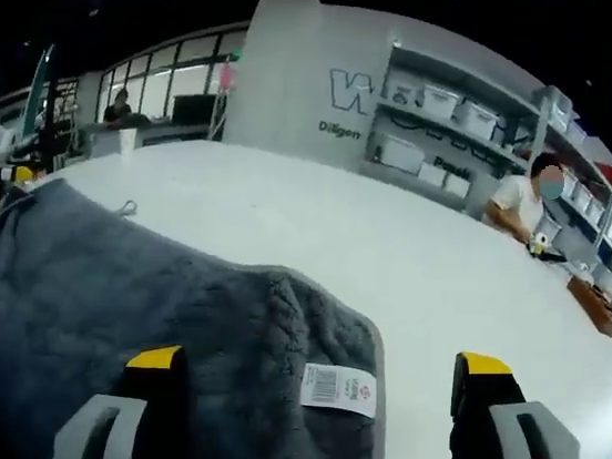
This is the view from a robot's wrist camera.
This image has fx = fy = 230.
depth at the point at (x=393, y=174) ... 1.94 metres
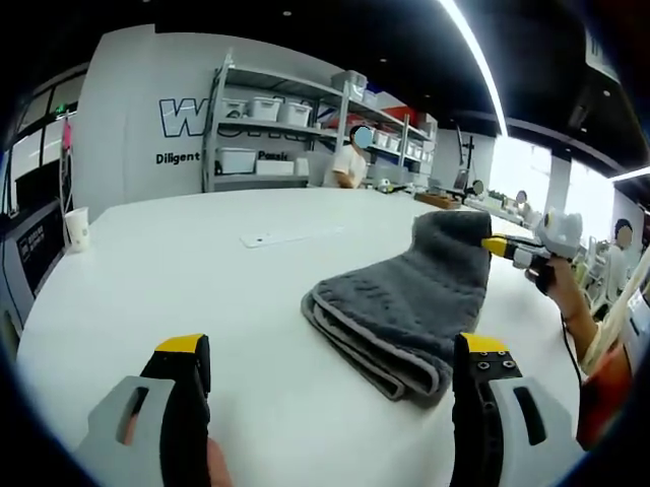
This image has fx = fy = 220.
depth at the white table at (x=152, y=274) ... 0.24 metres
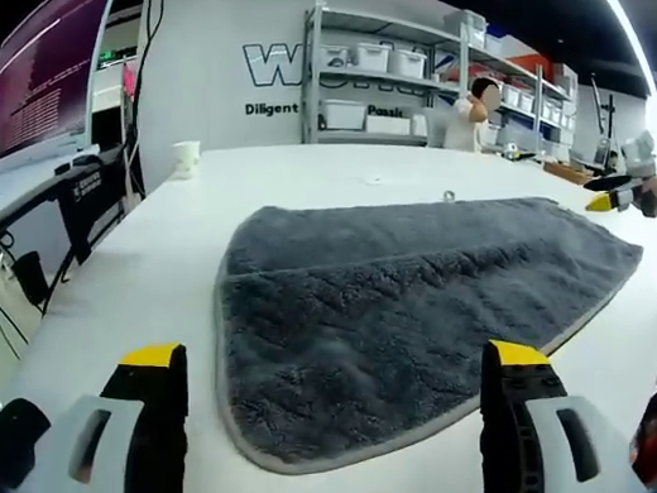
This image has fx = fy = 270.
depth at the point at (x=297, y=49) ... 2.16 metres
